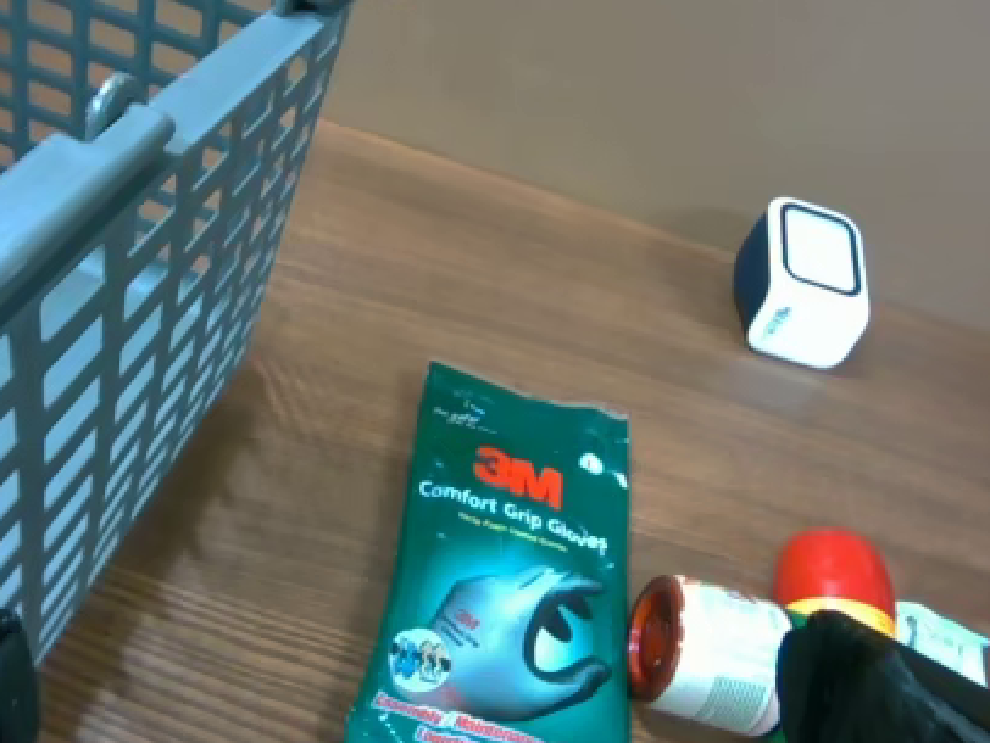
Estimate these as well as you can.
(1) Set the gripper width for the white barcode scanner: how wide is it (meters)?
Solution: 0.106m.
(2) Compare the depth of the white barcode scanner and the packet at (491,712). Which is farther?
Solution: The white barcode scanner.
